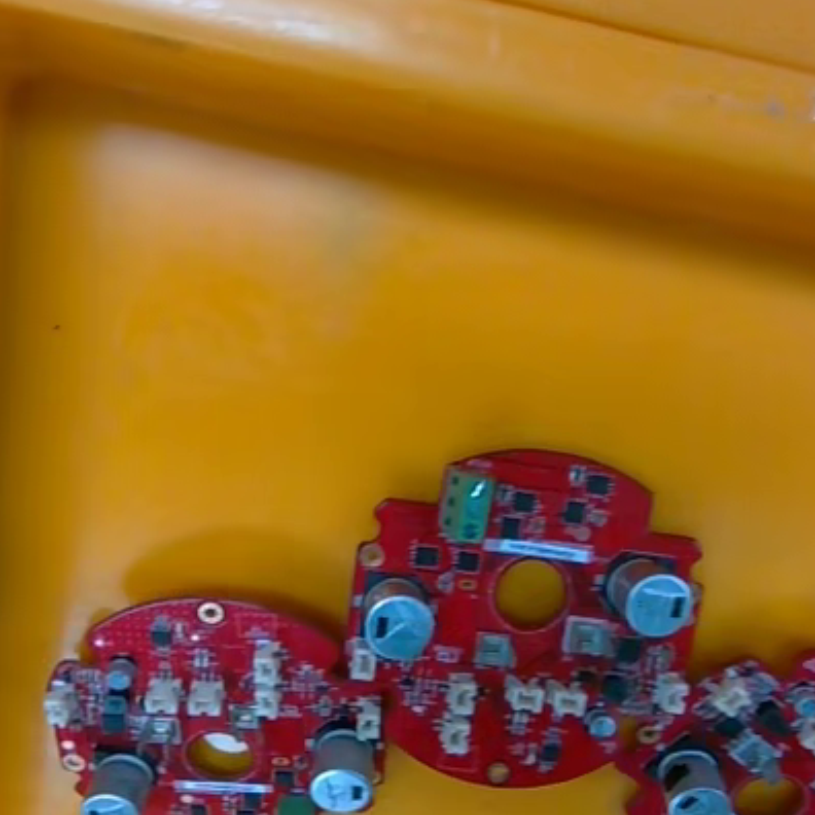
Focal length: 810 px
Before I do anything, I need to know how wide the large round red circuit board seen at x=476, y=692 is.
[1] 0.09 meters [2] 0.17 meters

[1] 0.09 meters

Distance, the white strip seen at x=494, y=546 to the large round red circuit board seen at x=476, y=692, in metres? No need to be exact.

0.04 meters

